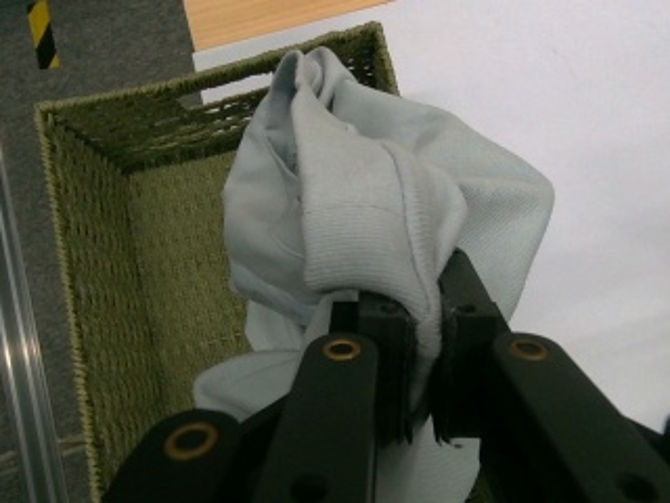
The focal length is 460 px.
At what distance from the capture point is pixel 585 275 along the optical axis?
1.348ft

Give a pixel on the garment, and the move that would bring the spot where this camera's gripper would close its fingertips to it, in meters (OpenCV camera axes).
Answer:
(369, 221), offset (-0.010, -0.008, -0.019)

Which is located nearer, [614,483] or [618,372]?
[614,483]

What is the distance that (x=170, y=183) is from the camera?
444mm

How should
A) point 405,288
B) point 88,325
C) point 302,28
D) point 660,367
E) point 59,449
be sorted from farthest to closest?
point 59,449 → point 302,28 → point 660,367 → point 88,325 → point 405,288

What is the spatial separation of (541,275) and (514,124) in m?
0.149

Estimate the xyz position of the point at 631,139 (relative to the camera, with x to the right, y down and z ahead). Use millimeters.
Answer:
(290, -110, 425)

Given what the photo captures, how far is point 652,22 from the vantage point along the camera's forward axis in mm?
438

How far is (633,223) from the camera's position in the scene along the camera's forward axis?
0.414 meters

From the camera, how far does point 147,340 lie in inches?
16.25

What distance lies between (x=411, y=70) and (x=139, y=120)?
0.256 metres

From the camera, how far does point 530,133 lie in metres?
0.432

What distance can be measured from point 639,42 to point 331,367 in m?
0.530

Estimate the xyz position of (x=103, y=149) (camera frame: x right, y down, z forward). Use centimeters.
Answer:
(-20.1, -8.9, 40.7)

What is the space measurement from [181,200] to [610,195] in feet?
1.347

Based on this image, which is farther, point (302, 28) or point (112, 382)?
point (302, 28)

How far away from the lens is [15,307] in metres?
1.156

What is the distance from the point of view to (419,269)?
0.091m
